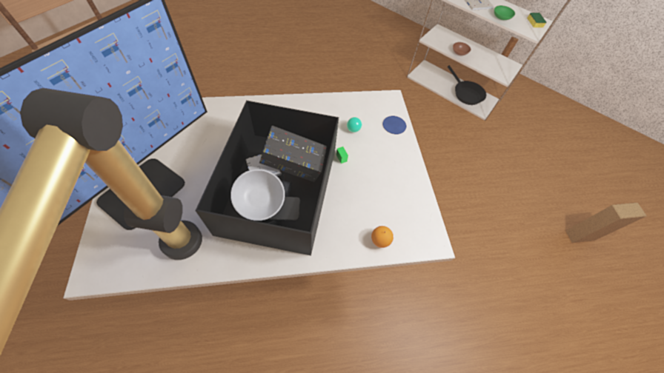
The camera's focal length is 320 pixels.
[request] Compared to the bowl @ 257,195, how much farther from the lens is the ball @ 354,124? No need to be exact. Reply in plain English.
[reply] Roughly 10 in.
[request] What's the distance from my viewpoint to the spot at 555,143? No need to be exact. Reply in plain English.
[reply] The camera is 88 in from the spot at 555,143.
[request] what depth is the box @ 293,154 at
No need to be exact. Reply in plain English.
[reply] Around 35 in.
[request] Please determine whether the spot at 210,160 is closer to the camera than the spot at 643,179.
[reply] Yes
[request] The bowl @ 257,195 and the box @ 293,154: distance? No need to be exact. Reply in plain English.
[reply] Roughly 6 in.
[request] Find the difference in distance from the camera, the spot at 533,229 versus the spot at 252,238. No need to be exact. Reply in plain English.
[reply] My estimate is 39 in.
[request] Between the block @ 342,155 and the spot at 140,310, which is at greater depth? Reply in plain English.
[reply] The spot at 140,310.
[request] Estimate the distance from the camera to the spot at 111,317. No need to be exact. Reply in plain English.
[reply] Somewhere near 59 in.
